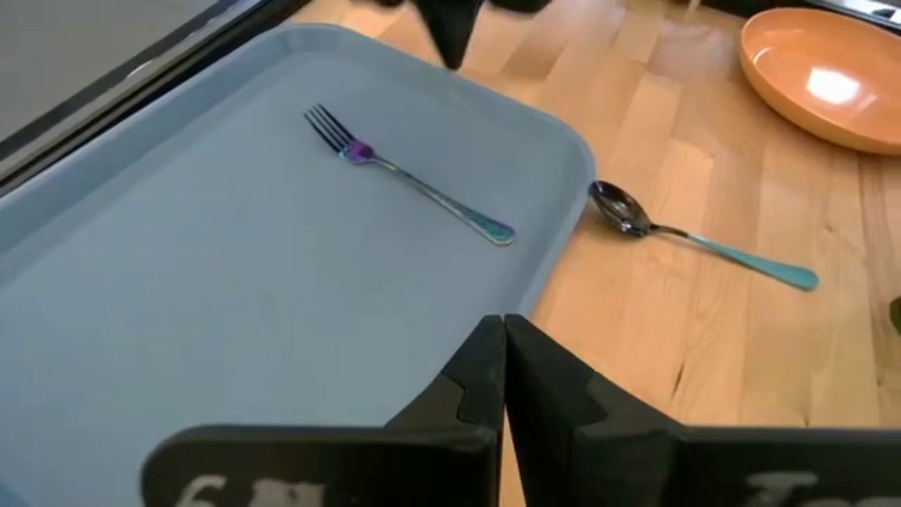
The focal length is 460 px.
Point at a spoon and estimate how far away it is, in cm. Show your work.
Pixel: (624, 213)
Edges: (592, 197), (805, 289)
Size in pixels = √((805 - 592)² + (289 - 197)²) = 232 px
Real size ≈ 19.4 cm
Distance from the camera = focal length × real size / size in pixels = 460 × 19.4 / 232 = 38.5 cm
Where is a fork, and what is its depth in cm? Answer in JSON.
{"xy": [348, 147], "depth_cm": 40.2}
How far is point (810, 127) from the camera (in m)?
0.479
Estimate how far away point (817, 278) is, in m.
0.384
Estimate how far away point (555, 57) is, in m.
0.526
